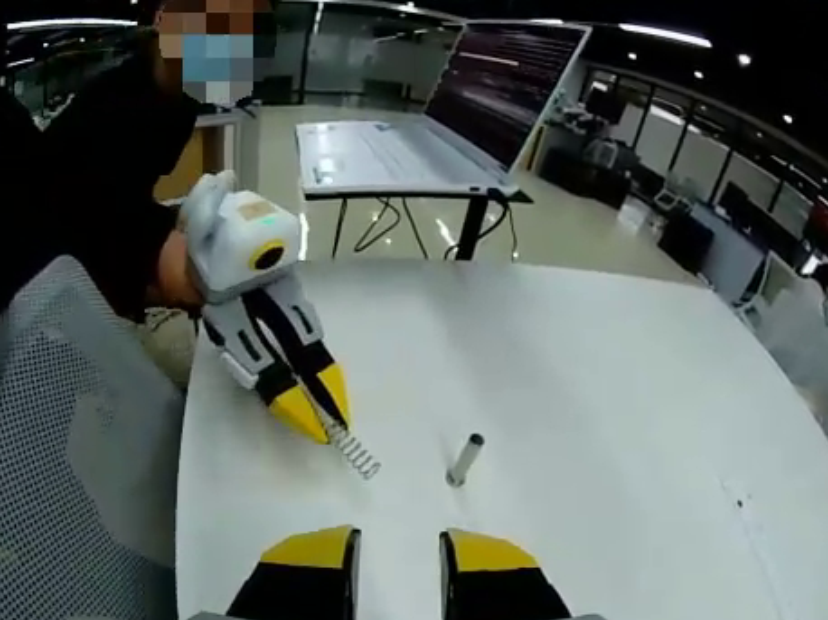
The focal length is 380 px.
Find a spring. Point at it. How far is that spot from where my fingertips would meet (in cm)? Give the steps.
Where the fingertips would meet: at (402, 538), depth ≈ 12.5 cm
Spring: at (362, 461), depth ≈ 27.0 cm
Ahead = object depth − fingertip depth = 27.0 − 12.5 = 14.5 cm
Right of the fingertips ≈ -2.5 cm
Down from the fingertips ≈ 0.9 cm
Total distance = √(ahead² + right² + down²) = √(14.5² + (-2.5)² + 0.9²) = 14.7 cm
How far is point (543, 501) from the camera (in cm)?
29.7
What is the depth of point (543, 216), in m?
3.288
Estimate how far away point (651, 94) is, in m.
3.763
